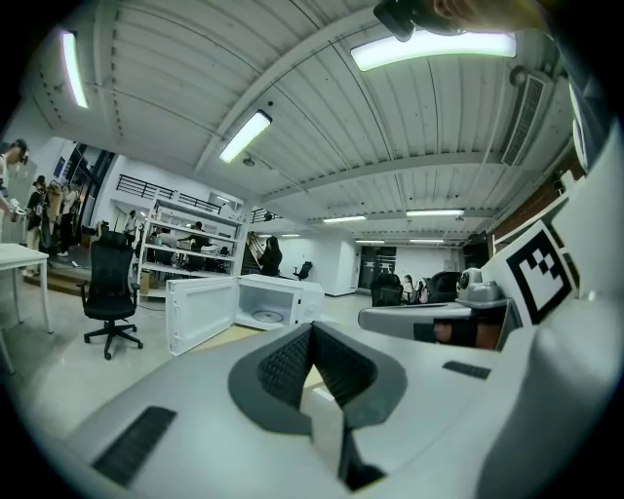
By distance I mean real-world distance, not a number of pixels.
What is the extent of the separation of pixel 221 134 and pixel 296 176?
5.449ft

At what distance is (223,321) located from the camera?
576 millimetres

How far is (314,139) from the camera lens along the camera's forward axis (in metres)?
1.878

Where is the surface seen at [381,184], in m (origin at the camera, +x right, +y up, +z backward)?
(1.451, 1.326, -2.696)

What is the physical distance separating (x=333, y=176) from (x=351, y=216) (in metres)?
1.299

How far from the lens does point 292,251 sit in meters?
5.634

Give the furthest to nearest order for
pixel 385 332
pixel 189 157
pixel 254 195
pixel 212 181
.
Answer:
1. pixel 254 195
2. pixel 212 181
3. pixel 189 157
4. pixel 385 332

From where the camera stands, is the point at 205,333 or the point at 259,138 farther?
the point at 259,138

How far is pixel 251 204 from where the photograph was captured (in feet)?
12.352

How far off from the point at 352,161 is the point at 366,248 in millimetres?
3539

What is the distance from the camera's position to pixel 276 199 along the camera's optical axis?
3.678 meters

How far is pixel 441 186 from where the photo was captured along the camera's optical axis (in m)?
2.186

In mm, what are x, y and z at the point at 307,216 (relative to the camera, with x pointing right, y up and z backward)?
(-112, 1182, -5246)

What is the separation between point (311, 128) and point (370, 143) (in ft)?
2.855

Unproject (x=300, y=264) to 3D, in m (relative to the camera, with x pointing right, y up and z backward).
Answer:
(-0.373, -0.575, -5.499)

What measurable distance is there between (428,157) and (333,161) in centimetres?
151.2

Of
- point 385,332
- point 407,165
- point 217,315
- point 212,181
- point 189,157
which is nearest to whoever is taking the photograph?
point 385,332

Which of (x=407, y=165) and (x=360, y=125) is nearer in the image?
(x=360, y=125)

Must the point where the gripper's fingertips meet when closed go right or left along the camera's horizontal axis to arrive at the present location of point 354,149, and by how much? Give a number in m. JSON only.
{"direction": "right", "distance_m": 0.661}

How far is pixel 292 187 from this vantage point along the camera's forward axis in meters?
3.325

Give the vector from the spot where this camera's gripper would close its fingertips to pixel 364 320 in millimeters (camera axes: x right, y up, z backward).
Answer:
(42, -13, -15)

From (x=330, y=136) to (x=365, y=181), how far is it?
49.96 inches

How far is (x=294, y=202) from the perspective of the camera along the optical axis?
163.85 inches

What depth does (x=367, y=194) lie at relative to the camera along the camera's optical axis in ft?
10.461

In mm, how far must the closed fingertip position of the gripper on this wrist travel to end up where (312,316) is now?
577

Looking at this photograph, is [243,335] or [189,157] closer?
[243,335]

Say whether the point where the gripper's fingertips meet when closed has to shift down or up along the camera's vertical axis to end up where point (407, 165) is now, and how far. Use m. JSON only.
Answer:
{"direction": "up", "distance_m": 1.335}
